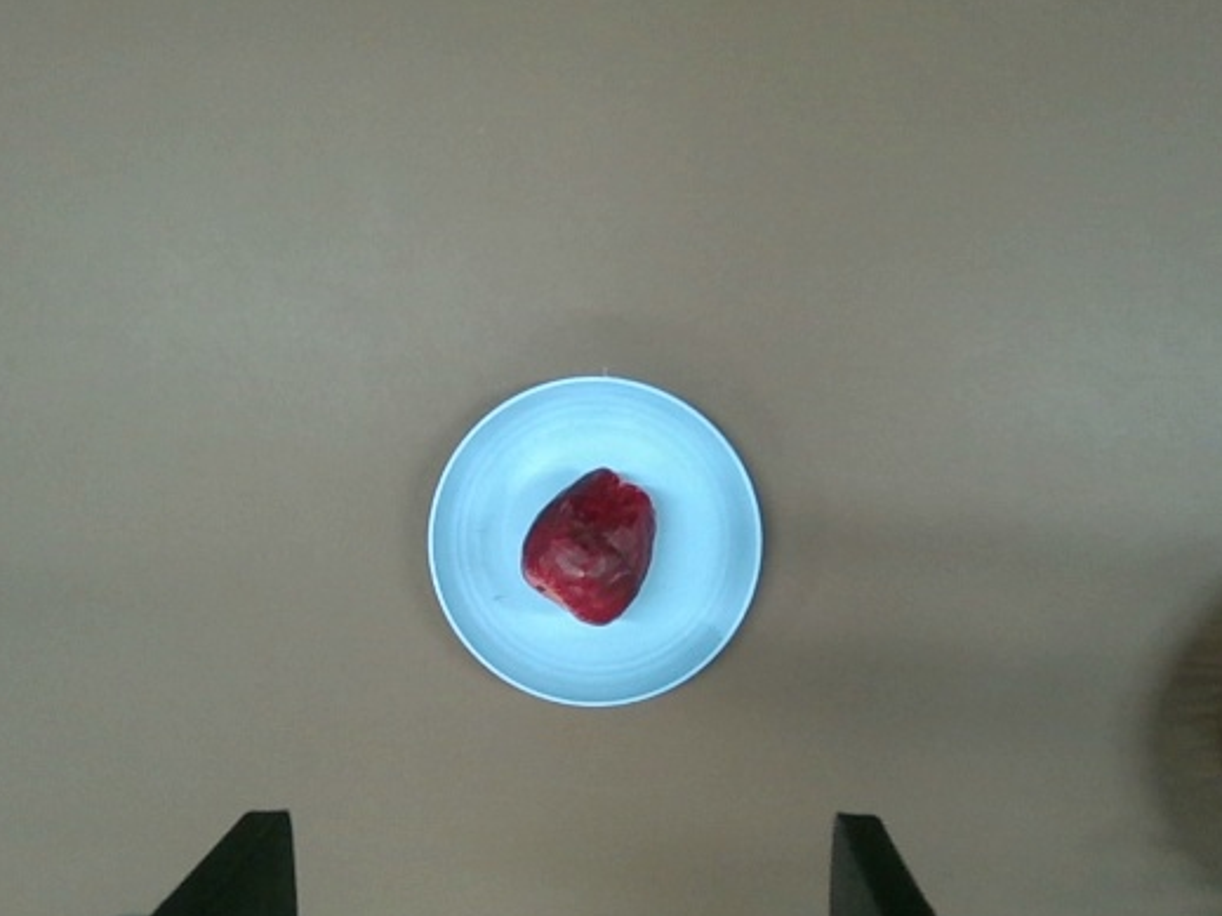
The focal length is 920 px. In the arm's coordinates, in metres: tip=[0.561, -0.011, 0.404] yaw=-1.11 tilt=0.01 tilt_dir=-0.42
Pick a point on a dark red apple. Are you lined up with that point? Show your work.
Dark red apple: pixel (589, 547)
Going straight down, the gripper lands at: (596, 596)
Offset right in the image ≈ -0.003 m
Offset up in the image ≈ 0.026 m
Image right, in the arm's axes = (cos(yaw), sin(yaw)) = (cos(-1.11), sin(-1.11)) = (0.445, -0.896)
Image up, in the arm's axes = (-sin(yaw), cos(yaw)) = (0.896, 0.445)
Move = offset right × image right + offset up × image up = -0.003 × (0.445, -0.896) + 0.026 × (0.896, 0.445) = (0.022, 0.014) m
Target = tip + move = (0.561, -0.011) + (0.022, 0.014) = (0.583, 0.003) m
Distance to move = √(0.022² + 0.014²) = 0.026 m
Lined up (within 0.02 m)? 0.026 ≥ 0.02, so no
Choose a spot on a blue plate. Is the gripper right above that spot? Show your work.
Blue plate: pixel (568, 429)
Going straight down, the gripper lands at: (596, 596)
Offset right in the image ≈ -0.017 m
Offset up in the image ≈ 0.088 m
Image right, in the arm's axes = (cos(yaw), sin(yaw)) = (cos(-1.11), sin(-1.11)) = (0.445, -0.896)
Image up, in the arm's axes = (-sin(yaw), cos(yaw)) = (0.896, 0.445)
Move = offset right × image right + offset up × image up = -0.017 × (0.445, -0.896) + 0.088 × (0.896, 0.445) = (0.071, 0.054) m
Target = tip + move = (0.561, -0.011) + (0.071, 0.054) = (0.632, 0.043) m
Distance to move = √(0.071² + 0.054²) = 0.089 m
Lined up (within 0.02 m)? 0.089 ≥ 0.02, so no
